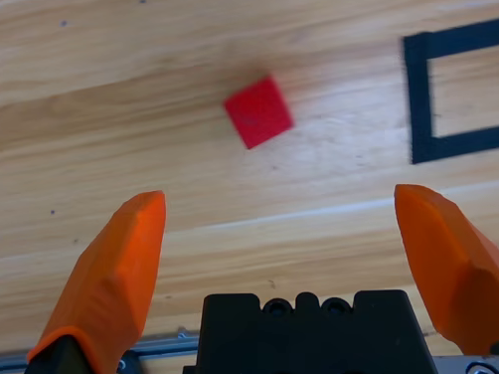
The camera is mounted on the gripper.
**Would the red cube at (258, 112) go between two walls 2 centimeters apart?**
No

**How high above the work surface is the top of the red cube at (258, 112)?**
The top of the red cube at (258, 112) is 4.2 centimeters above the work surface.

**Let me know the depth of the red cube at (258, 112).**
The red cube at (258, 112) has a depth from the camera of 28.0 centimeters.

